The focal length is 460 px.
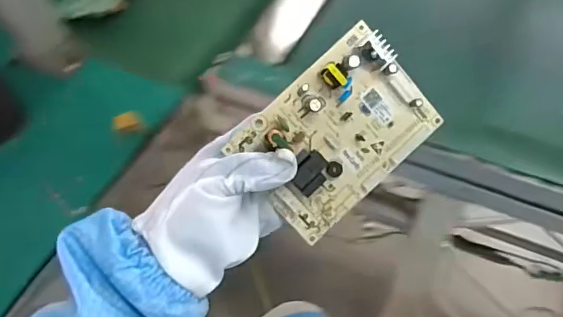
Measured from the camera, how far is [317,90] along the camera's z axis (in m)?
0.34

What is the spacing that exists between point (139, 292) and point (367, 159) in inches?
7.23

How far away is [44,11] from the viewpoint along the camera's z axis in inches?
19.97

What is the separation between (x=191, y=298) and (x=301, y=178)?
4.37 inches

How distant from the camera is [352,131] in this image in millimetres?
343

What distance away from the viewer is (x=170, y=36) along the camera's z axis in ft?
1.88

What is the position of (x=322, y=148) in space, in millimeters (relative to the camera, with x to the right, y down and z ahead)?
(31, -7, 341)

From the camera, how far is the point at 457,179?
436mm

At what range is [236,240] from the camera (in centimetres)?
31.9

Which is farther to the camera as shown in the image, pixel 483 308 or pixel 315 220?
pixel 483 308

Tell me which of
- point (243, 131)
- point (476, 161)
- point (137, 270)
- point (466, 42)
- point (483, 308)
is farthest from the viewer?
point (483, 308)

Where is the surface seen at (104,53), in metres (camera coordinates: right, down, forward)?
(-0.212, -0.126, 0.555)

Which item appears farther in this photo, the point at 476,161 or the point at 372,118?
the point at 476,161

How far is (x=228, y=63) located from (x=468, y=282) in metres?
0.87

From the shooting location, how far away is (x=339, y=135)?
0.34 metres

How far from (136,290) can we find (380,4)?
1.724 ft

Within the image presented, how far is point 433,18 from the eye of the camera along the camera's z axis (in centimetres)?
63.2

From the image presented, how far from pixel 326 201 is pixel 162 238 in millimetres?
122

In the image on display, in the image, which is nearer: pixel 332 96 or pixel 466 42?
pixel 332 96

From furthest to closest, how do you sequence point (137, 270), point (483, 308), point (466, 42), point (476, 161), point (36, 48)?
point (483, 308)
point (466, 42)
point (36, 48)
point (476, 161)
point (137, 270)

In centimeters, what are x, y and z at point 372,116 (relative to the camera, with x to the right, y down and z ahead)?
(6.9, -3.1, 34.3)

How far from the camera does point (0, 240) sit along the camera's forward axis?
641 millimetres

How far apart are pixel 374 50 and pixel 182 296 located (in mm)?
211
